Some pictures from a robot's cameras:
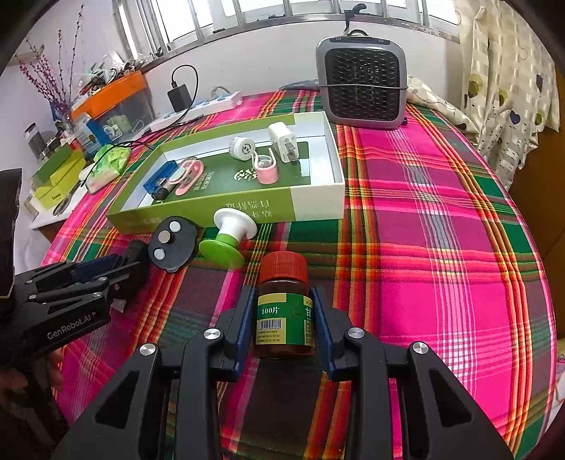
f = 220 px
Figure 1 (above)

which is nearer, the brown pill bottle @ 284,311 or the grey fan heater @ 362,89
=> the brown pill bottle
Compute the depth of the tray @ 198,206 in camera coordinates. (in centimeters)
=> 16.1 cm
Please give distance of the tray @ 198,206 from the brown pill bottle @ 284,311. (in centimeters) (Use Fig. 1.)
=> 11.0 cm
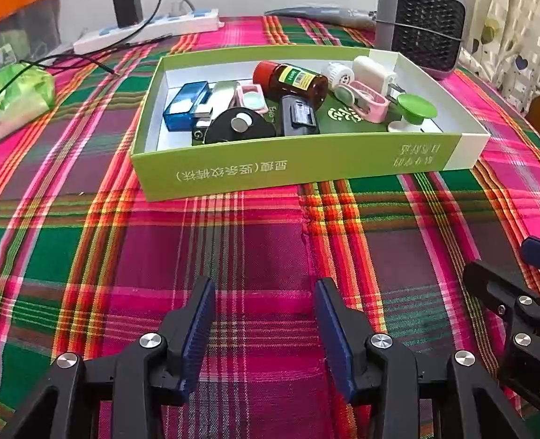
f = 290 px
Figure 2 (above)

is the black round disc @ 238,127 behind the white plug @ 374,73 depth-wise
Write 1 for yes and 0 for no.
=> 0
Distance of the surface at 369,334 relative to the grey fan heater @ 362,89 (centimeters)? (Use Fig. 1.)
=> 26.8 cm
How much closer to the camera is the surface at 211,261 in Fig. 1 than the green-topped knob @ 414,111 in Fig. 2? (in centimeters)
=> 2.8 cm
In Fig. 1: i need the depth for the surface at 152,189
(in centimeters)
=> 23.1 cm
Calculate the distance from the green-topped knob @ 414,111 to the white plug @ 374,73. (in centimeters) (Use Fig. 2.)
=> 6.2 cm
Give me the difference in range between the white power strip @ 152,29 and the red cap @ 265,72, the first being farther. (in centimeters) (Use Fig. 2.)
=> 14.3 cm
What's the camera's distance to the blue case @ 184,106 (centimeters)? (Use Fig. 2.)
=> 18.9 cm
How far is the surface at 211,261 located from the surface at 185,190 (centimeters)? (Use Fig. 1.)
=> 12.1 cm
